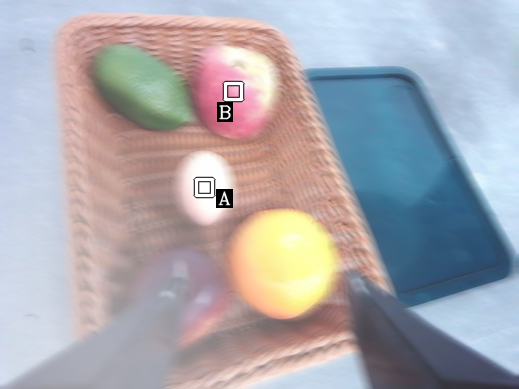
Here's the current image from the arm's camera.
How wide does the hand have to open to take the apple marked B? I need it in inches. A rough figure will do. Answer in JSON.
{"value_in": 3}

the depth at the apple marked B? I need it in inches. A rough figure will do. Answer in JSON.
{"value_in": 11}

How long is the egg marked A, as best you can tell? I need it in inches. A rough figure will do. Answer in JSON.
{"value_in": 2}

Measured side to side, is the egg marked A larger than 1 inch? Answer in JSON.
{"value": true}

